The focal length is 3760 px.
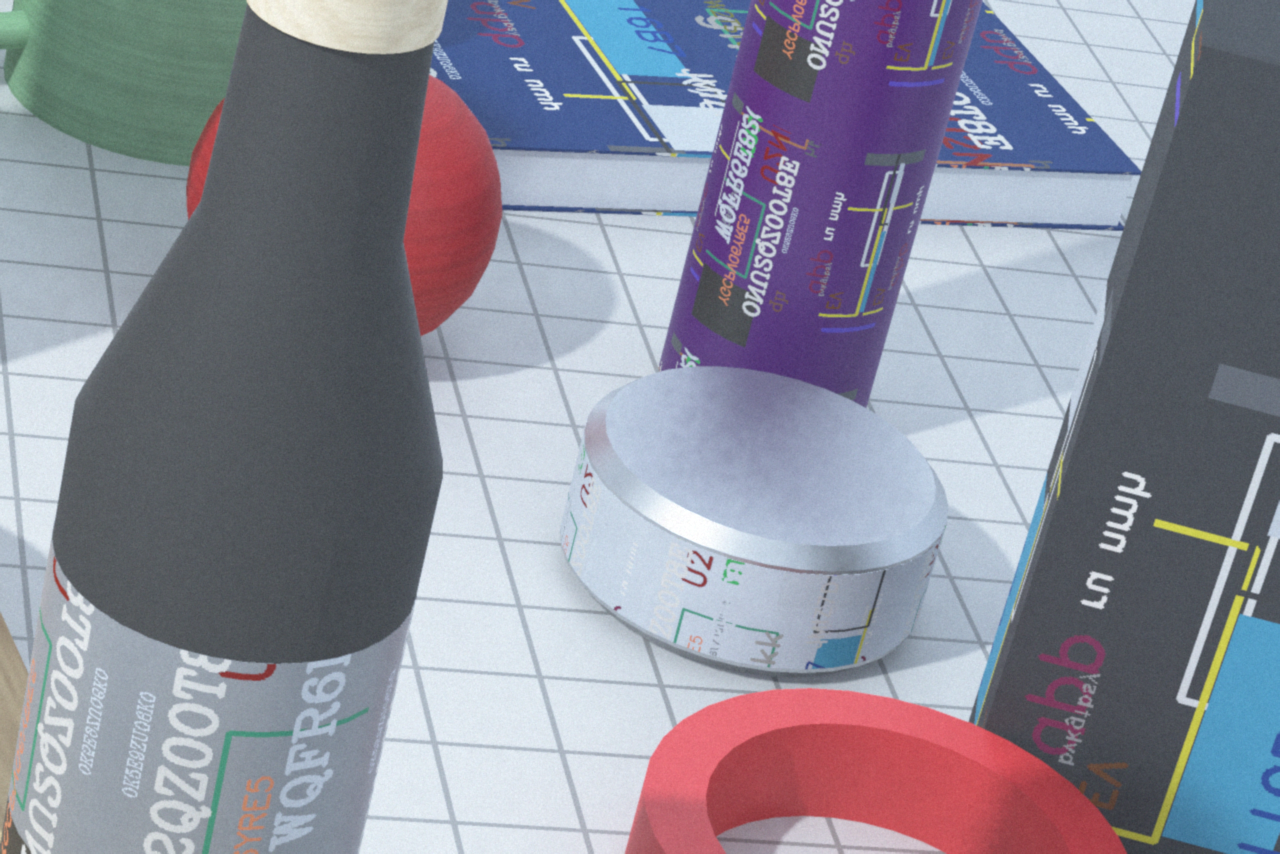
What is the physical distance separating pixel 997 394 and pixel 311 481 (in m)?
0.428

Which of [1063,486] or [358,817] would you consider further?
[1063,486]

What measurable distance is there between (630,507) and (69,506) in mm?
248

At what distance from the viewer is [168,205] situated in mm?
970

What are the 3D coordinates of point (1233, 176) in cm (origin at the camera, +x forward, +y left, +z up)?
(72.6, -11.5, 4.8)

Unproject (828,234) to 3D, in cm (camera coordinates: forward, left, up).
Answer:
(89.3, -4.5, 4.6)

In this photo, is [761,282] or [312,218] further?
[761,282]

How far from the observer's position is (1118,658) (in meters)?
0.779

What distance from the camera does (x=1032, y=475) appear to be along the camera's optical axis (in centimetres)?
94.5

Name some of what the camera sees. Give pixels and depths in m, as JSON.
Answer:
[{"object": "can", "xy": [753, 521], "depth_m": 0.823}]

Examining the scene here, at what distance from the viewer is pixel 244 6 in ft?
3.188

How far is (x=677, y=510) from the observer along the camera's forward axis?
32.35 inches

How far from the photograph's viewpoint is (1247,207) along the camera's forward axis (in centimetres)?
72.9

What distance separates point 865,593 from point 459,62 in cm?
27.1

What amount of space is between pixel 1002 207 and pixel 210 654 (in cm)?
52.1

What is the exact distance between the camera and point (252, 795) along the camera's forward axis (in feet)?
1.973

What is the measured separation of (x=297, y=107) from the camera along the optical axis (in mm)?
558

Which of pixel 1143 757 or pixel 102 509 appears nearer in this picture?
pixel 102 509
